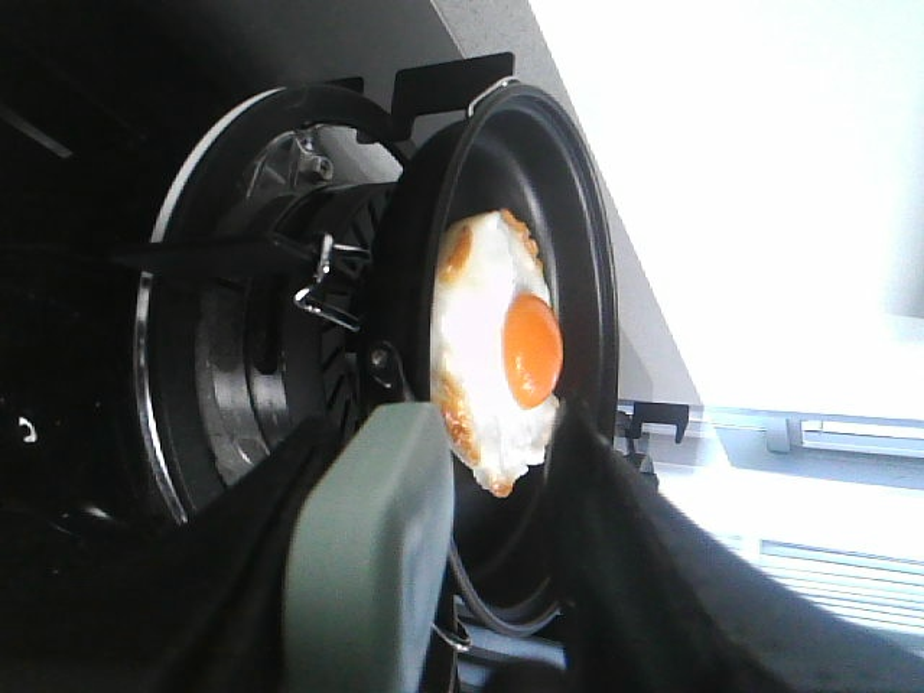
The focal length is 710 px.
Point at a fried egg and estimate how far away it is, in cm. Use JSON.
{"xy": [495, 335], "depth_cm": 23.6}
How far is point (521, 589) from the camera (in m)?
0.242
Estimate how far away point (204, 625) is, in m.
0.062
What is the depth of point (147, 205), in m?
0.199
